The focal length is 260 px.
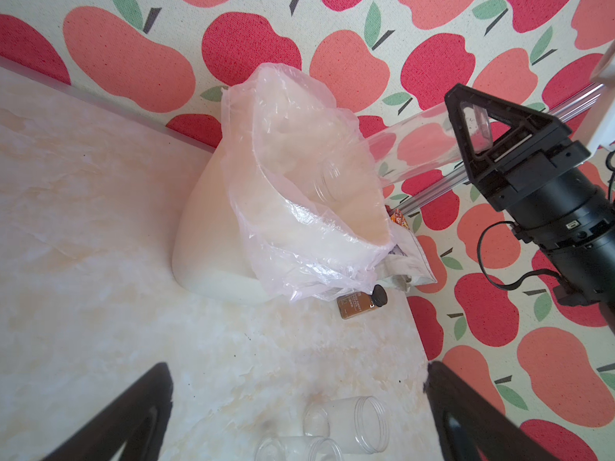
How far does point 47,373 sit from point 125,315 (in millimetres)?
82

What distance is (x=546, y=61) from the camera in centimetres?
59.7

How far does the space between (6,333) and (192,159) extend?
0.349m

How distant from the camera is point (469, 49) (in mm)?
543

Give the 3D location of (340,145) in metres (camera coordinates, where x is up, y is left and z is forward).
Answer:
(0.125, -0.051, 0.405)

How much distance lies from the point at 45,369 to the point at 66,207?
18.3cm

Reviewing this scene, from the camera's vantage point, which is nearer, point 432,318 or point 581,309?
point 581,309

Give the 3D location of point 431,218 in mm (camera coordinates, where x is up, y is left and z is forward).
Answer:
(40, -430, 919)

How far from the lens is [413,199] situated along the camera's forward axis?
948 mm

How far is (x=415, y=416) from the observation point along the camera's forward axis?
62.4 centimetres

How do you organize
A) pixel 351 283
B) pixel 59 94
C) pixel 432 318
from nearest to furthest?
pixel 351 283 → pixel 59 94 → pixel 432 318

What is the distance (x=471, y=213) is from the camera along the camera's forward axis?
2.710ft

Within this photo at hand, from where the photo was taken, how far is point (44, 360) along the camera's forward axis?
264 mm

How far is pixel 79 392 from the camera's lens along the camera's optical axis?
0.272m

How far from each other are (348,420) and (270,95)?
0.420m

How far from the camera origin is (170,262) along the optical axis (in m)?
0.393

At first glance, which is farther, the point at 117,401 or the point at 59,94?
the point at 59,94

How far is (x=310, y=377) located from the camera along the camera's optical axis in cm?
47.6

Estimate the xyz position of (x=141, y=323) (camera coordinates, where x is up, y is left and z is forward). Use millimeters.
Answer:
(-113, 217, 335)

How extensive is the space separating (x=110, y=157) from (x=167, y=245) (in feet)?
0.524

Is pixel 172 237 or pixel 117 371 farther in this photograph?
pixel 172 237

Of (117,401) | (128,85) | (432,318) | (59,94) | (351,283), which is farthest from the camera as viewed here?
(432,318)

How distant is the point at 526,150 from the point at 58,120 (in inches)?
22.06
